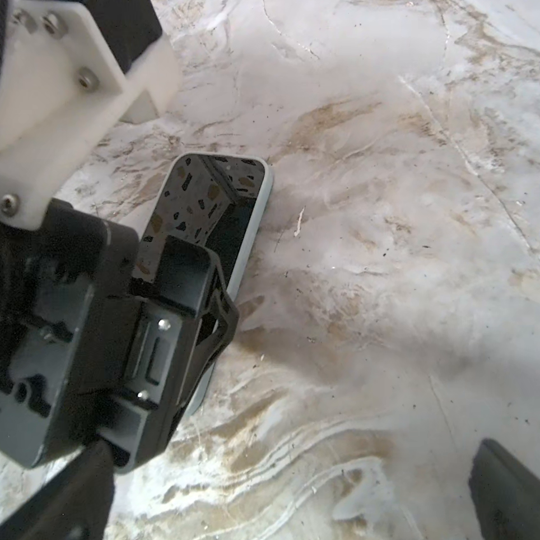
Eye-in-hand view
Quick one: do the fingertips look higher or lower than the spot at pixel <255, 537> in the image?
Higher.
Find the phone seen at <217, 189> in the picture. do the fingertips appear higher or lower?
Lower.
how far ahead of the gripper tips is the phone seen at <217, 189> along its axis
6.6 inches.
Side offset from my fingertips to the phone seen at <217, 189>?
1.8 inches left.
